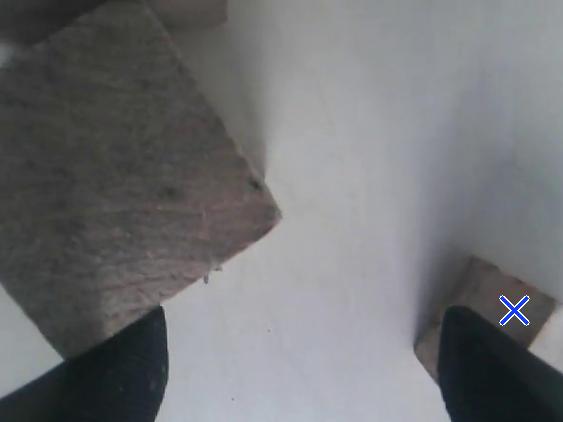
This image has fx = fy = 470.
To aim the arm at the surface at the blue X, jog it 5.8 centimeters right and 0.2 centimeters up.
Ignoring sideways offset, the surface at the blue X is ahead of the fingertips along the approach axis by 0.7 centimeters.
